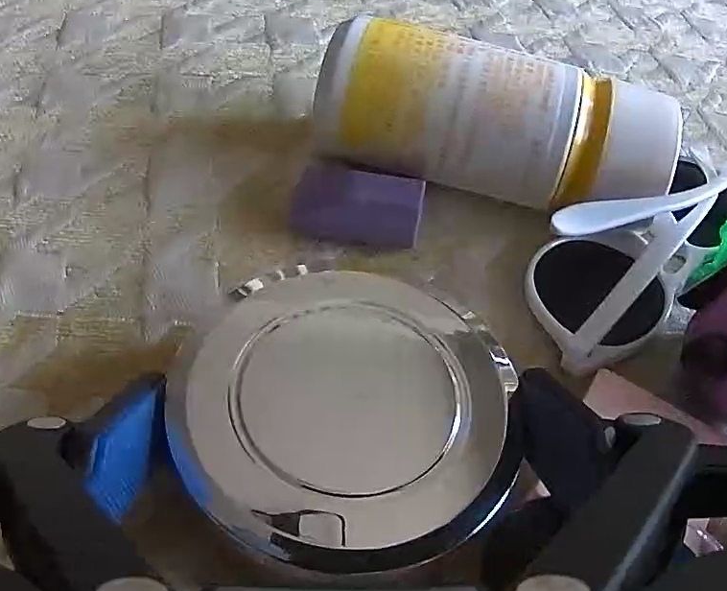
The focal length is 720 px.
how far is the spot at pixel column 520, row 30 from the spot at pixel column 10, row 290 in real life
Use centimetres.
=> 23.4 centimeters.
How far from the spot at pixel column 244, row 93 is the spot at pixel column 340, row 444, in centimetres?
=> 15.8 centimeters.
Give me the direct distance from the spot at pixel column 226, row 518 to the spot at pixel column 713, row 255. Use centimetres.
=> 16.9 centimeters.
